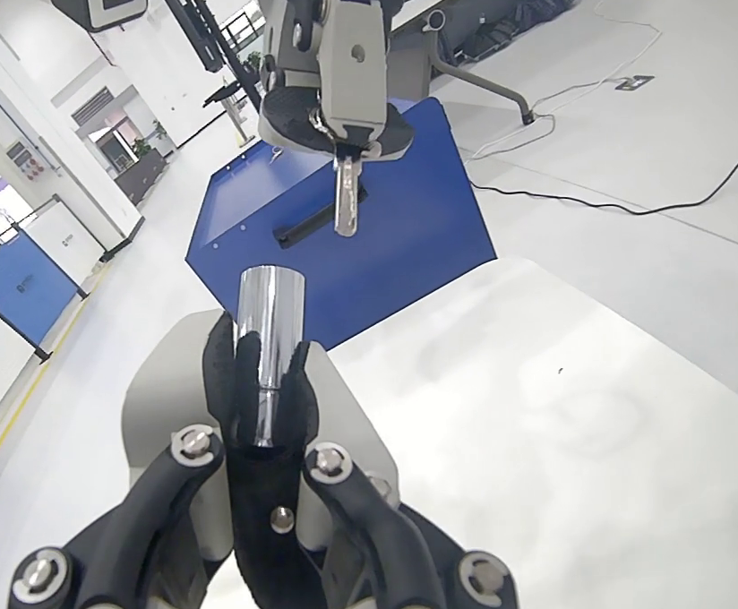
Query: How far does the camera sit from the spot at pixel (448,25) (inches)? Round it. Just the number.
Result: 152
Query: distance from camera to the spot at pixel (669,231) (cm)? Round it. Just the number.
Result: 146
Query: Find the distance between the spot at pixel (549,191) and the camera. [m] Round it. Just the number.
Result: 1.93
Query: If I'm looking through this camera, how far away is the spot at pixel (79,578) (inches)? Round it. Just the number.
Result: 2
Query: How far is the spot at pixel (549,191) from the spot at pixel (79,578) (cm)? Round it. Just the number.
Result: 207
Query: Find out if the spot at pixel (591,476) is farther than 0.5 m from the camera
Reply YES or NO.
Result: NO
